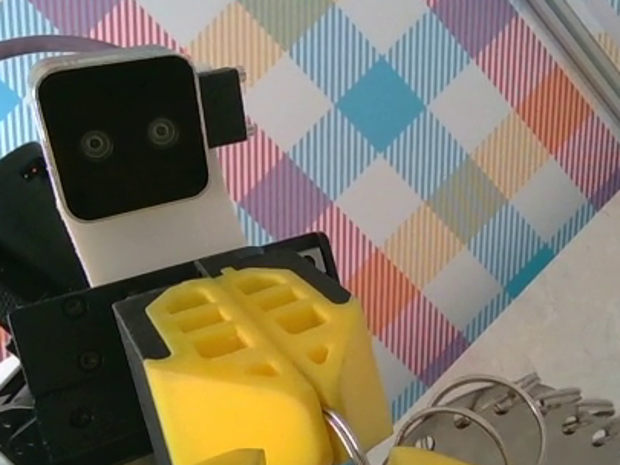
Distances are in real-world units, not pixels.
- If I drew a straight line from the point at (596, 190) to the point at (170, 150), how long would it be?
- 81.7 centimetres
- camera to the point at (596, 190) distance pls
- 85.2 centimetres
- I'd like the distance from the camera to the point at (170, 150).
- 16.9 centimetres
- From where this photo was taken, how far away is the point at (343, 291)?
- 14.6 centimetres
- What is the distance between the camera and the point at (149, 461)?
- 17.4 centimetres
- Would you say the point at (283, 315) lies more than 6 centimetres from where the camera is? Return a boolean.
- true
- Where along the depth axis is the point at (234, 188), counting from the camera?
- 75.7 centimetres
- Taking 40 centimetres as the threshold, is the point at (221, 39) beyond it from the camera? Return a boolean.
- true
